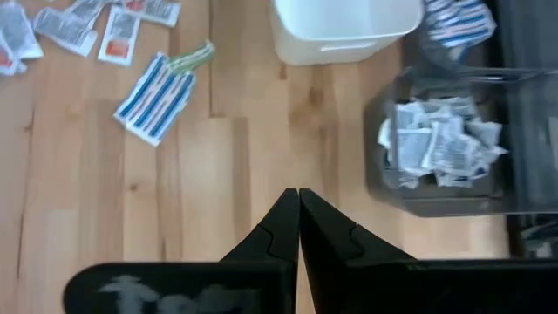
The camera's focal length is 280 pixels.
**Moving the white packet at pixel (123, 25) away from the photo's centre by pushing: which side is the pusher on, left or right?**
Right.

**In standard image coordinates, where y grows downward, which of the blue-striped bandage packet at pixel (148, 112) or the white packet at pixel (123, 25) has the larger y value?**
The blue-striped bandage packet.

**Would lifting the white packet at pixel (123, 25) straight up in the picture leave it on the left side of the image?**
Yes.

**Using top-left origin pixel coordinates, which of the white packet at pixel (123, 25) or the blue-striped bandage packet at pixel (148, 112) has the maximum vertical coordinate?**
The blue-striped bandage packet.

